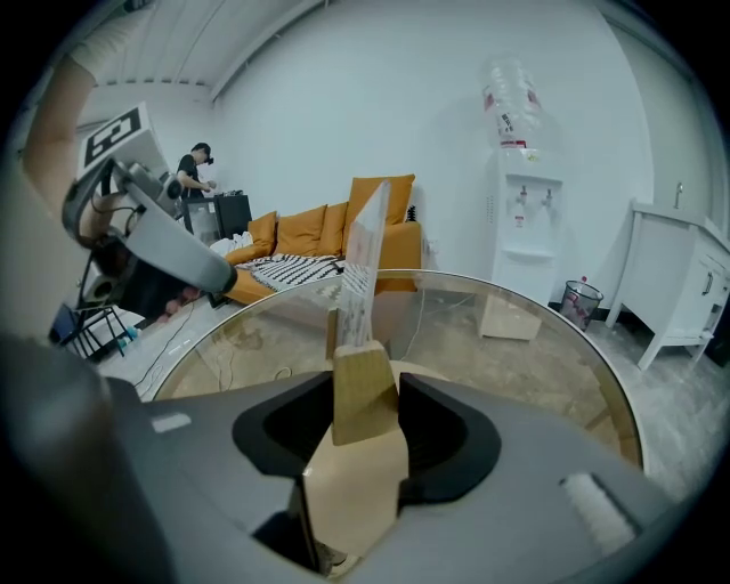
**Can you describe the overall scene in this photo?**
A wide-angle view shows a white-walled room with an orange sofa, a water cooler, a white cabinet and a round table in front. A gripper in the foreground holds a light-coloured object, and another handheld device with a square black-and-white marker is at the left. A person in dark clothes stands in the background.

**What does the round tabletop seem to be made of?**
Clear glass

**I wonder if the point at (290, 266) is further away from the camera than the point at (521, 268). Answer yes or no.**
yes

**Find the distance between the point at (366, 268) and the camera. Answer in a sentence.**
From the lens, the point at (366, 268) is about 9.4 centimeters away.

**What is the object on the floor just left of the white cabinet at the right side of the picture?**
It is a small dark waste bin.

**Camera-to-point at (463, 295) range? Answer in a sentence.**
In this image, the depth of the point at (463, 295) is roughly 34.7 centimeters.

